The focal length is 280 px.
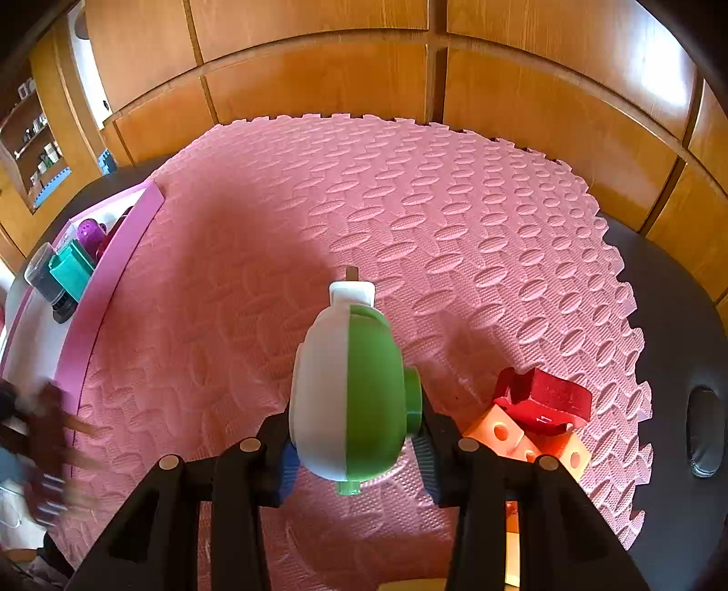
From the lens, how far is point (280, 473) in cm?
7.0

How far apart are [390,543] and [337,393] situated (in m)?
0.081

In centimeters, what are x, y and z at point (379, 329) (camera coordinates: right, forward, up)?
(0.7, 9.3, -0.4)

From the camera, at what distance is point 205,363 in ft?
0.462

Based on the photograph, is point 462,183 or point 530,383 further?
point 462,183

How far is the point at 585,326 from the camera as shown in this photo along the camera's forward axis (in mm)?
142

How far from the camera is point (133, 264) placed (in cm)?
18.8

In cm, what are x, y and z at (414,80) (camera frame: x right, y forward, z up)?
(7.3, 25.9, 30.4)

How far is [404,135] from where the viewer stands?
27.8cm

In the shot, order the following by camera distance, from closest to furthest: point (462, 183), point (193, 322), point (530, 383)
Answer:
point (530, 383) < point (193, 322) < point (462, 183)

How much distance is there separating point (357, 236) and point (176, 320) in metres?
0.135

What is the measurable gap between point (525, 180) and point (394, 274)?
0.665ft

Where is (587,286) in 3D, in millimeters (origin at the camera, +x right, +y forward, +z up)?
(174, 159, 23)

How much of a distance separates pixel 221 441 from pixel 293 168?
0.798 ft

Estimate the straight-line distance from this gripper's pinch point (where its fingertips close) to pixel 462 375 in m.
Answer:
0.052

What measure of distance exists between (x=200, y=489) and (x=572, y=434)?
5.77 inches

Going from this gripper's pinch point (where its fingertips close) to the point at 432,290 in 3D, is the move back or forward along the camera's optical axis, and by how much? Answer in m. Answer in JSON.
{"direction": "forward", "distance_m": 0.032}

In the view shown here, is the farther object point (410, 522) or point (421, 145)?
point (421, 145)

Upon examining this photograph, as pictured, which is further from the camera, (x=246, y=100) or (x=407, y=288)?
(x=246, y=100)

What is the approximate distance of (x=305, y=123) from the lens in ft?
1.025

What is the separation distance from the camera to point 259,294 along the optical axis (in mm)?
164

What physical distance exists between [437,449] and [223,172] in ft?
1.046

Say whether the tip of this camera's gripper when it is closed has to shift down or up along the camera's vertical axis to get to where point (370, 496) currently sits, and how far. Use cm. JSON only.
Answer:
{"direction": "down", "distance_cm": 4.2}

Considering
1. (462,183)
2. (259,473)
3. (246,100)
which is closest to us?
(259,473)

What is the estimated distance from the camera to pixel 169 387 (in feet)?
0.434

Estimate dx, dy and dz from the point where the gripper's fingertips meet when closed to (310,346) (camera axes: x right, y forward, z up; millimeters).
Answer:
(-16, -40, 27)

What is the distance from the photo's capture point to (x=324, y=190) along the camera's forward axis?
217 mm
